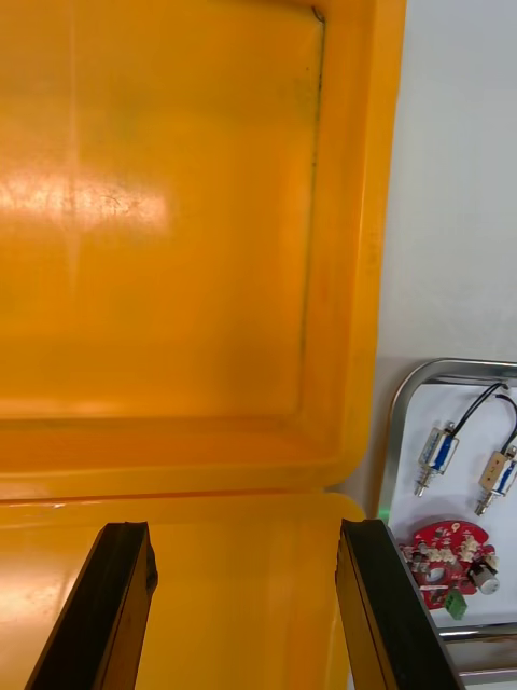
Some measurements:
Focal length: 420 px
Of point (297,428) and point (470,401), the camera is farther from point (470,401).
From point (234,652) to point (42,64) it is 41.9 cm.
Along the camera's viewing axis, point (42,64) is 24.2 cm out.
